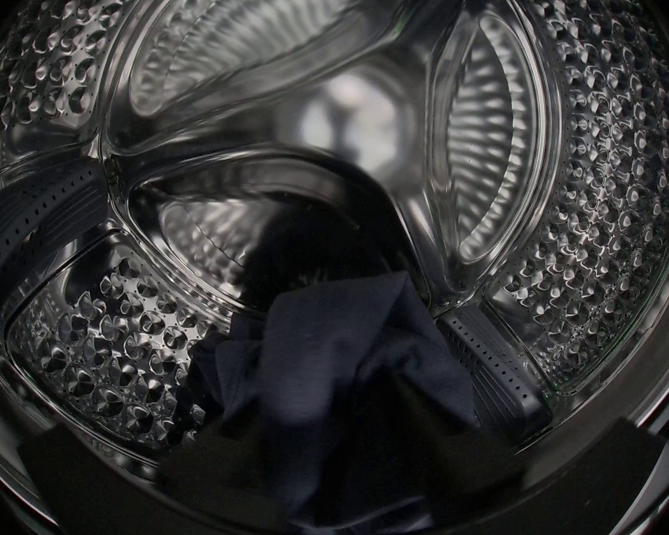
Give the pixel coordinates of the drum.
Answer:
(588, 161)

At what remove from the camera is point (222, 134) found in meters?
0.13

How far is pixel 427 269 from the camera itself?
0.21 m

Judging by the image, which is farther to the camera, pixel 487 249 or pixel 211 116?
pixel 487 249

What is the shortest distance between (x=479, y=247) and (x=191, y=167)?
1.057 feet

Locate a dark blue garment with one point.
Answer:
(339, 371)

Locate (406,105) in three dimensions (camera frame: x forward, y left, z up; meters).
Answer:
(0.116, -0.051, 0.116)

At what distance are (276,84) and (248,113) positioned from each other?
29mm

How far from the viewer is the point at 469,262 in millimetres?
224

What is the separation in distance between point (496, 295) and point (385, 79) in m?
0.26

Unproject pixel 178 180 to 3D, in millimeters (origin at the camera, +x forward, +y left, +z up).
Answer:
(151, 146, 80)

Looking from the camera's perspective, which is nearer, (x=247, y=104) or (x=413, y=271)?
(x=247, y=104)

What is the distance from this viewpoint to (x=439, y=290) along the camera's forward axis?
0.23 m

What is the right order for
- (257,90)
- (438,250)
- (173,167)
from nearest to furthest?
(257,90), (173,167), (438,250)

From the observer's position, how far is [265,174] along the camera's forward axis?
155 millimetres

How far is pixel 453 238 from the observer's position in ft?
0.67

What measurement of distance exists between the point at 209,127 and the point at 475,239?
298 millimetres

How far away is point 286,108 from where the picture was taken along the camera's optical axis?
119mm

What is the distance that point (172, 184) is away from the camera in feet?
0.50
